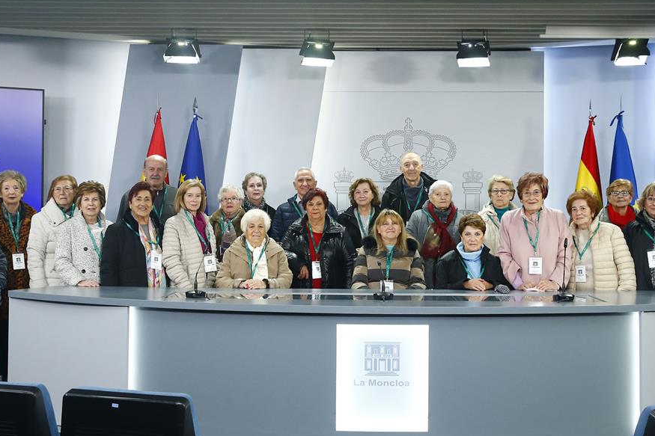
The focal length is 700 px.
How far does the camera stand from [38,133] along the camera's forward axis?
274 inches

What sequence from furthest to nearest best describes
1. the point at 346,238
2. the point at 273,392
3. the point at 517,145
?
the point at 517,145 > the point at 346,238 > the point at 273,392

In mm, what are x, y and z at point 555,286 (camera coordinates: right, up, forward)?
(1435, -434, 4386)

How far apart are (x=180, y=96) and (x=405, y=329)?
15.7 feet

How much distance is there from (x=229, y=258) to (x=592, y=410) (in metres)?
2.39

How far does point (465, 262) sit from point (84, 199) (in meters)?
2.53

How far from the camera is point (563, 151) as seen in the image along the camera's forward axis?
7.45 m

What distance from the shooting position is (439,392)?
3.62m

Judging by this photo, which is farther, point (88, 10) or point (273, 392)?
point (88, 10)

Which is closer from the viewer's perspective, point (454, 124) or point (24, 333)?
point (24, 333)

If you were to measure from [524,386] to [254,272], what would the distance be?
73.7 inches

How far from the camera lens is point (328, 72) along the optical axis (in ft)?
24.9

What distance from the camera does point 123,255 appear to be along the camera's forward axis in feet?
15.2

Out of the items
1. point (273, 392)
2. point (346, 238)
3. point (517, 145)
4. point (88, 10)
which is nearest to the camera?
point (273, 392)

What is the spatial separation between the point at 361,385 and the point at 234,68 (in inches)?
188

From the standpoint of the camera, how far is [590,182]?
277 inches

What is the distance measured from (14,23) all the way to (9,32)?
1.21 feet

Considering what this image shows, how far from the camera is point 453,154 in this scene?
748 cm

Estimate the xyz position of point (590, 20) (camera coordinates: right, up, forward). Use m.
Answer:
(2.37, 1.77, 6.21)

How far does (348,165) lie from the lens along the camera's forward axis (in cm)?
757

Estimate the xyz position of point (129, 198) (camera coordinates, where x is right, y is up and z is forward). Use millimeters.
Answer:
(-1322, 130, 4748)

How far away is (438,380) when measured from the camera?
11.9 feet

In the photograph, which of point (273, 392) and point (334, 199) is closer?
point (273, 392)
